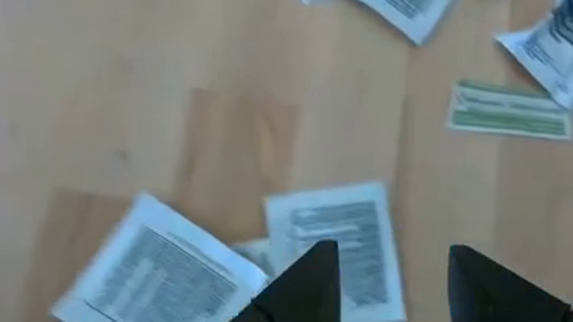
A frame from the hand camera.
Query: To slide the green-and-white strip away from the centre of the photo, which side of it should I push, right or left?
Options: right | left
Result: left
Query: From the wrist camera's view, which side of the green-and-white strip faces away from the gripper: right or left?
Options: left | right
Result: right
